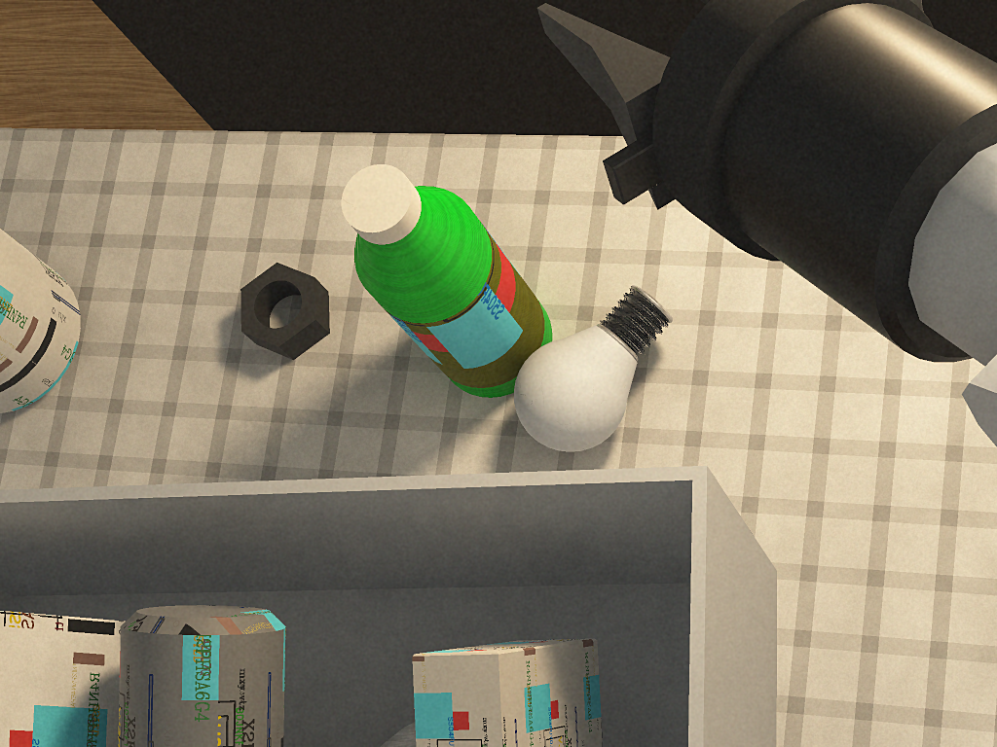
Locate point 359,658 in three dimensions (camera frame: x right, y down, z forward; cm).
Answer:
(-6.4, 13.2, 99.5)

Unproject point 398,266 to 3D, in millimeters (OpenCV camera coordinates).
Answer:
(-41, -44, 892)

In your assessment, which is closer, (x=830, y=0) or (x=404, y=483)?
(x=830, y=0)

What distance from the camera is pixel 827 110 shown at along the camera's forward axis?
1.733 ft

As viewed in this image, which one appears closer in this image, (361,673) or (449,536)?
(449,536)

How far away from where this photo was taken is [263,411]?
1052 millimetres

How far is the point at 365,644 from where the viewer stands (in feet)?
3.268

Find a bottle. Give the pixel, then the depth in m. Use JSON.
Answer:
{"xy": [443, 279], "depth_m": 0.901}

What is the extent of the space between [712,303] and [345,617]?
225 millimetres

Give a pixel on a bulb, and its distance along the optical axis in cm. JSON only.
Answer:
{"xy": [587, 375], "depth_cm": 96.0}

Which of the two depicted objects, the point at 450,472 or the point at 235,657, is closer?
the point at 235,657

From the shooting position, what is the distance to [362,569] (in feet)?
3.170

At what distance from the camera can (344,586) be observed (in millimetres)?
1002

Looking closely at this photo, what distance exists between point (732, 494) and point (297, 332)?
226 millimetres

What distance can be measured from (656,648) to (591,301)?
0.172 meters

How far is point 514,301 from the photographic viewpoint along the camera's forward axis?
961 millimetres

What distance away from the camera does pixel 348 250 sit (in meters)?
1.068

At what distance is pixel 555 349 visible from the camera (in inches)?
38.16

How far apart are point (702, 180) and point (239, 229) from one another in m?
0.558
